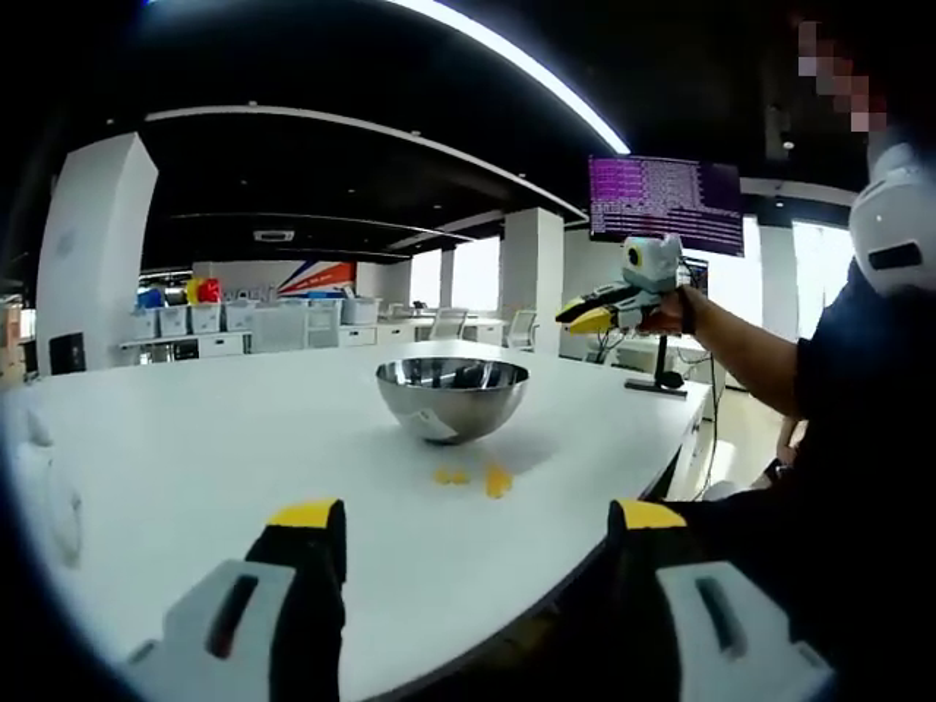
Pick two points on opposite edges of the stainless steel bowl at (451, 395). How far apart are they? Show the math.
Physical span ≈ 15.3 cm
Edges: (385, 399), (519, 399)
Apparent span = 519 - 385 = 134 px
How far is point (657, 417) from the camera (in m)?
0.481
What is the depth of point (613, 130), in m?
1.961
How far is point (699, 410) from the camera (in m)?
0.555
